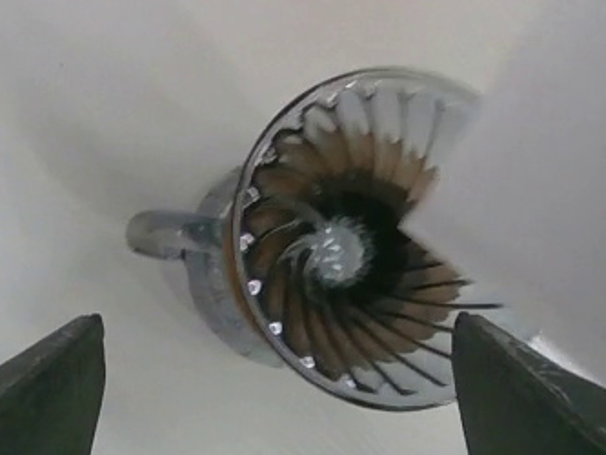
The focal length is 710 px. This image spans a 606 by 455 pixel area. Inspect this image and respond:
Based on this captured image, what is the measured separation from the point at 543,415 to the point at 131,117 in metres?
0.315

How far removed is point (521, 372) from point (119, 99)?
30.9 centimetres

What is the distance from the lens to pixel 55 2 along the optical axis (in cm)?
37.3

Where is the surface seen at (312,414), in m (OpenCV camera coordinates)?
(0.005, 0.099, 0.376)

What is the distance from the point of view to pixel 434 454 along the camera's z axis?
1.276 ft

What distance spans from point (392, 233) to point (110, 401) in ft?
0.561

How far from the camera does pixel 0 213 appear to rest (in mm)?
353

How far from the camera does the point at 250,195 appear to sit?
0.222 m

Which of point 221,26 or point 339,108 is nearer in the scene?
point 339,108

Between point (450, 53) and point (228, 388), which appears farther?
point (450, 53)

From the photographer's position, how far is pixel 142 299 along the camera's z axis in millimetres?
364

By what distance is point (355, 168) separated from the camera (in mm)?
280

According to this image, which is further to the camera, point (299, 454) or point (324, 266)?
point (299, 454)

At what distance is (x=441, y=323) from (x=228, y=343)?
13.4cm

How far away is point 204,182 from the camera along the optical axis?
0.378 m

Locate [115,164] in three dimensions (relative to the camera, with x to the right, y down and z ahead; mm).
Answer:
(-98, -33, 370)

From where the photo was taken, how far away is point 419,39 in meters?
0.418

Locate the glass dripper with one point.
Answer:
[344, 248]
